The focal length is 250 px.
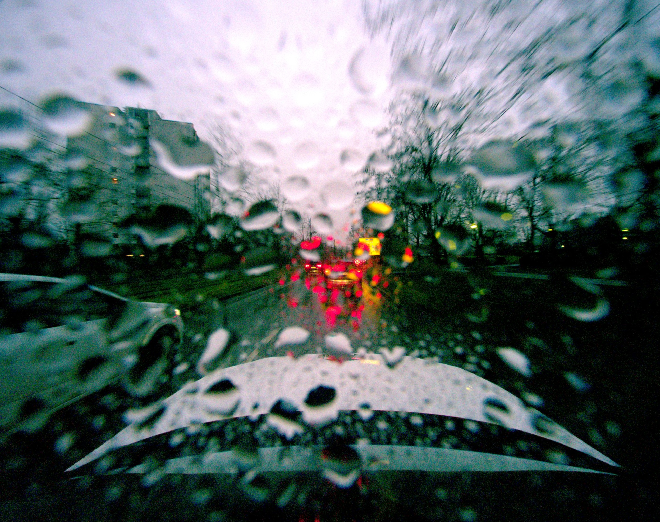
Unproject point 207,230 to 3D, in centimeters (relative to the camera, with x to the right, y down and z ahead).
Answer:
(-1441, -329, 2803)

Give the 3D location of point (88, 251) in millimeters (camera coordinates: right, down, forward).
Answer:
(-24426, -785, 24560)

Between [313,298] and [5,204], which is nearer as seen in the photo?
[313,298]

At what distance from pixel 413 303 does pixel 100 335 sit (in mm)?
7059

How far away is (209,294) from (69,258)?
28867 mm

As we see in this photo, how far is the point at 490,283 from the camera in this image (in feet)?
38.1

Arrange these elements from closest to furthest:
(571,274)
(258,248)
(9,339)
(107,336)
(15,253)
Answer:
(9,339) < (107,336) < (571,274) < (15,253) < (258,248)

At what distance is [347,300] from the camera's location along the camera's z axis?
1106cm

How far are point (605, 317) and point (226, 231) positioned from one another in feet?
44.7

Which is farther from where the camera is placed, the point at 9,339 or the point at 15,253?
the point at 15,253

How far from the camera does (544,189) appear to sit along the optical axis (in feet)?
59.8

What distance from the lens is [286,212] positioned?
2410 cm

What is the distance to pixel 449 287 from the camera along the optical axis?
11.0 metres

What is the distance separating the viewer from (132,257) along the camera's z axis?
1356 inches

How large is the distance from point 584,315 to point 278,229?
834 inches

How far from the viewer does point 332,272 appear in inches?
439

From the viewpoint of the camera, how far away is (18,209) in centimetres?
2128

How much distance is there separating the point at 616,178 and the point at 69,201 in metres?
53.4

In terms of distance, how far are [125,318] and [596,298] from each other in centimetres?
1135

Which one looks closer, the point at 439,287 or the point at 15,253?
the point at 439,287

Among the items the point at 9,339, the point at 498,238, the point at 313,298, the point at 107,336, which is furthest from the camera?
the point at 498,238

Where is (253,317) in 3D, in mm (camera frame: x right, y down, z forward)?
(-2205, 1577, 6756)

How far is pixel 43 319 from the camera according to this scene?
7.20 feet
